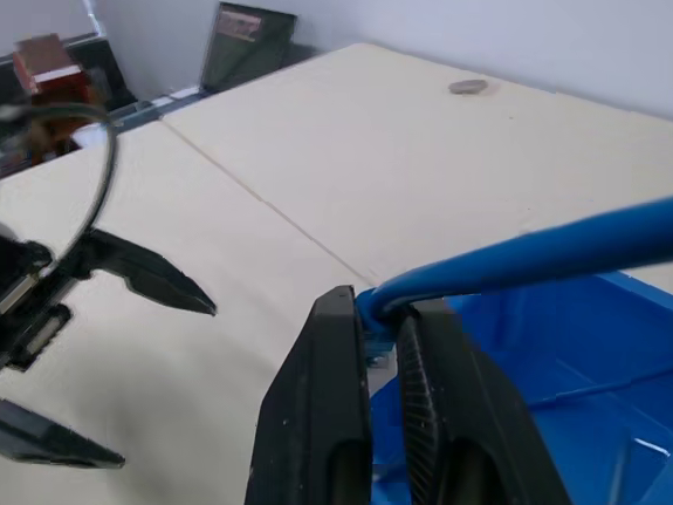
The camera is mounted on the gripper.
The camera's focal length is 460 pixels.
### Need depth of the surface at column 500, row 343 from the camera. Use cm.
around 28.0 cm

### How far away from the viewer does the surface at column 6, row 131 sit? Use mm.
around 189 mm

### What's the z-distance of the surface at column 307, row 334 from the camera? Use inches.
around 2.9 in

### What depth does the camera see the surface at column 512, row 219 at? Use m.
around 0.413 m

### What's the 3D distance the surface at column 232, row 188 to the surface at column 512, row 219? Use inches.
around 11.9 in

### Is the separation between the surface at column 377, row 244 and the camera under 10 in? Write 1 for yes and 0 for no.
0

